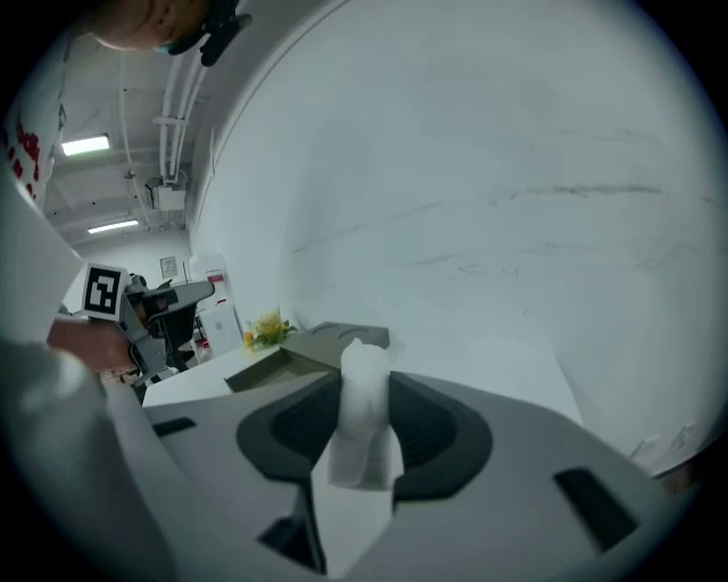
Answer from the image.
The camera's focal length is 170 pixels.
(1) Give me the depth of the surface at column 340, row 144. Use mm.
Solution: About 375 millimeters.
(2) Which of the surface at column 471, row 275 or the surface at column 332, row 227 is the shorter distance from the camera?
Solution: The surface at column 471, row 275.
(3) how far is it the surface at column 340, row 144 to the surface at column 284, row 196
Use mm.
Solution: About 286 millimeters.
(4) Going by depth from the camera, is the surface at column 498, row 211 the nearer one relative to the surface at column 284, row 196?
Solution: Yes.
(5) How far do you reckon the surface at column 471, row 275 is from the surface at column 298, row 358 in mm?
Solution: About 415 millimeters.
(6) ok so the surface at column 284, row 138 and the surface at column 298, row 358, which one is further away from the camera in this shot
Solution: The surface at column 284, row 138.
